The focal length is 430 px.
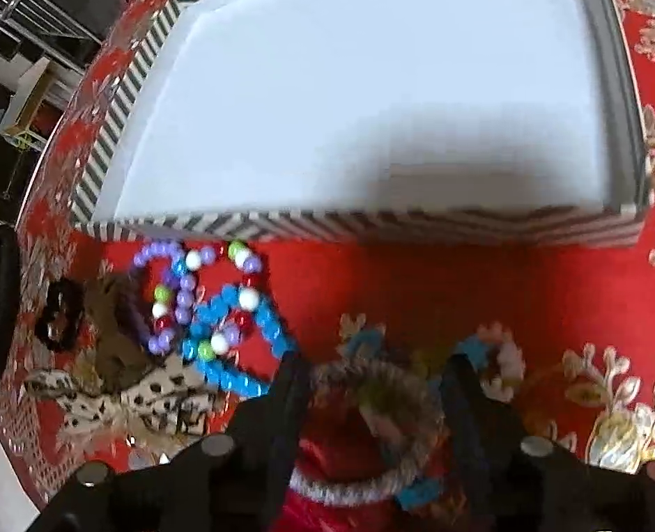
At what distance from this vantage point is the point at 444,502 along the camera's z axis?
13.5 centimetres

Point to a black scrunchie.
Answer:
[59,311]

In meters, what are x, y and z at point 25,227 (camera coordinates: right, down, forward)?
(-0.380, -0.044, 0.435)

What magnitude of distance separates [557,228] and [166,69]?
33.2cm

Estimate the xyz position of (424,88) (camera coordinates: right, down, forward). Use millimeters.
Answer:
(45, -85, 188)

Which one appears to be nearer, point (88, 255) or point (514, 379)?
point (514, 379)

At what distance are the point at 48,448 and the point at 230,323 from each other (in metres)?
0.241

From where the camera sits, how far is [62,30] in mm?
1800

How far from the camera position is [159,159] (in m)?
0.285

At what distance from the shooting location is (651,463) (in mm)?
62

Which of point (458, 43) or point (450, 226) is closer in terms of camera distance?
point (450, 226)

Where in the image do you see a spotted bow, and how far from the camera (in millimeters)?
(139,405), 203 millimeters

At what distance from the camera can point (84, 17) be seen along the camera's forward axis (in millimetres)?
2012

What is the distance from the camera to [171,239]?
0.237 meters

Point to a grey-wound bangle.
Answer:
(390, 426)

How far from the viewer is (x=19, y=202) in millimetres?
2765

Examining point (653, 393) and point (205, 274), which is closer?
point (653, 393)

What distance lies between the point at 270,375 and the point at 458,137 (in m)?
0.134

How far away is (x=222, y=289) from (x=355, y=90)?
0.124 metres

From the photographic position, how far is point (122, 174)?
300 millimetres
